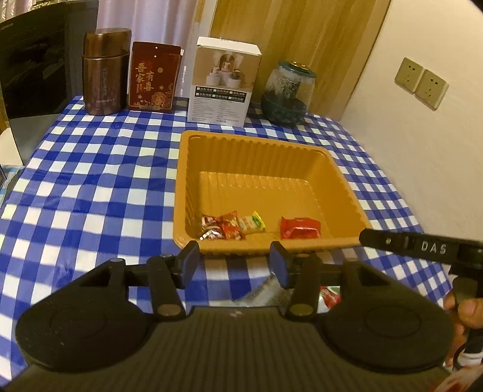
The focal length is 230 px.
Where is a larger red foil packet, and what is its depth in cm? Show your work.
Pixel: (299, 227)
Endpoints: (279, 228), (320, 228)
Apparent size = 320 - 279 = 41 px
True size ≈ 5.9 cm
Distance = focal length * true size / apparent size = 230 * 5.9 / 41 = 33.1 cm
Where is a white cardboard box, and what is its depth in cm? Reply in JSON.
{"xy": [223, 83], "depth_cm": 43.2}
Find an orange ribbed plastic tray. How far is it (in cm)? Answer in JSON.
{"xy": [273, 159], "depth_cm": 39.6}
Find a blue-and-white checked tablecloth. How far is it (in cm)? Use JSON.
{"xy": [91, 187], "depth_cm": 29.4}
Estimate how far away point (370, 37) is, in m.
0.497
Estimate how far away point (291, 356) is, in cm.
4.2
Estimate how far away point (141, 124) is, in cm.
43.7
